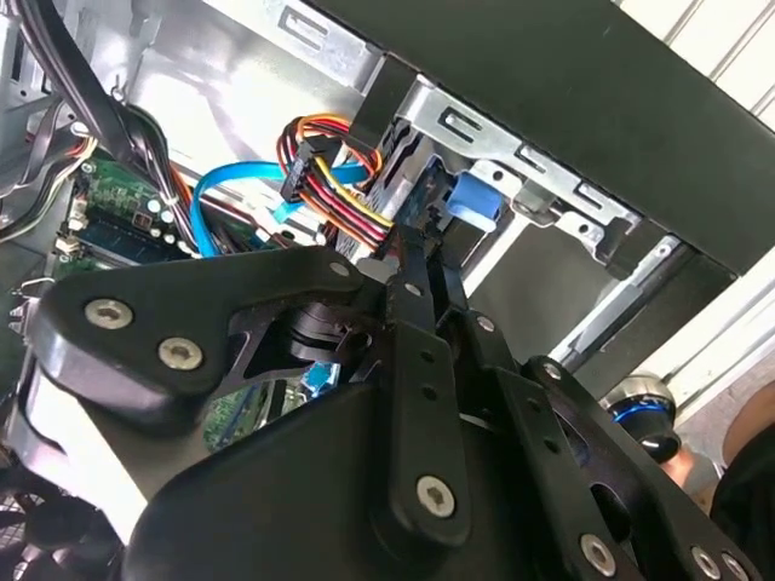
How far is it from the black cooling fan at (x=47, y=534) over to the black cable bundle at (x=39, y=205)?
Around 22.0 cm
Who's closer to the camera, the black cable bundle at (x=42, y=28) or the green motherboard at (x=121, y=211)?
The black cable bundle
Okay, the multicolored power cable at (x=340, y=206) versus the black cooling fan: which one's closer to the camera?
The multicolored power cable
